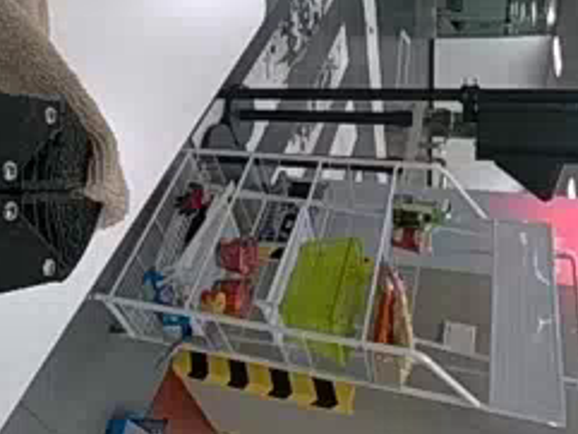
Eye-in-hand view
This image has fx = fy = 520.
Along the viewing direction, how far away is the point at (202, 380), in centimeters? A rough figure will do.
230 cm
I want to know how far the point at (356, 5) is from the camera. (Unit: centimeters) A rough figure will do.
499 cm
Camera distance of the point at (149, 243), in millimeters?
1895 mm
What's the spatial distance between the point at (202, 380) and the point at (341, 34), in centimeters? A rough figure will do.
334 cm
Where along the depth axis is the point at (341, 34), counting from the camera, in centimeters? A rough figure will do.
455 cm
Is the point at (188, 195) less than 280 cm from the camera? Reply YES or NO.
YES
